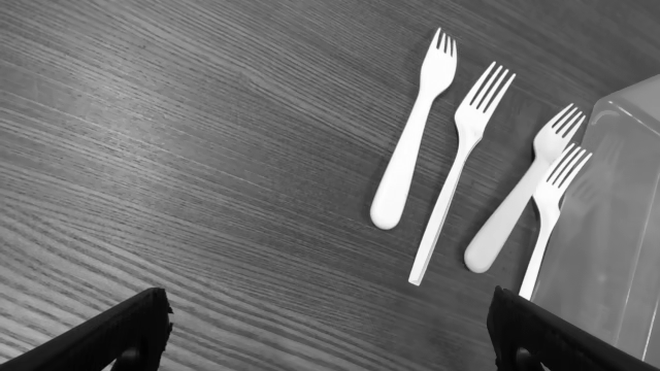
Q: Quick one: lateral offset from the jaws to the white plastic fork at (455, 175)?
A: 91 millimeters right.
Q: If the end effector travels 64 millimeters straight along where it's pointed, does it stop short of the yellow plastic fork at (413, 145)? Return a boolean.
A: True
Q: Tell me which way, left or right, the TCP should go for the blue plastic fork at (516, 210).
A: Right.
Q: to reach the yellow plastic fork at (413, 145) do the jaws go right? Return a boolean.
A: True
